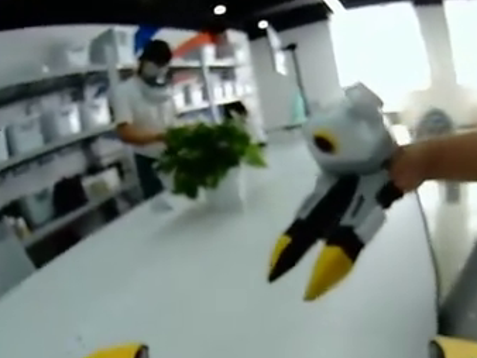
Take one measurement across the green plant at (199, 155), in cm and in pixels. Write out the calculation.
Real size ≈ 29.8 cm
Endpoints: (163, 173), (247, 133)
Size in pixels = √((247 − 163)² + (173 − 133)²) = 93 px
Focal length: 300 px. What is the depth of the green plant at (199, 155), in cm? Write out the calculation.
Distance = focal length × real size / size in pixels = 300 × 29.8 / 93 = 96.1 cm
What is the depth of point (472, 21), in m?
3.590
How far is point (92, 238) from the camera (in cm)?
100.0
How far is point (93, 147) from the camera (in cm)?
251.8
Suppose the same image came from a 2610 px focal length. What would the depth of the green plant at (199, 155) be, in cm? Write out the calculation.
Distance = focal length × real size / size in pixels = 2610 × 29.8 / 93 = 836.3 cm
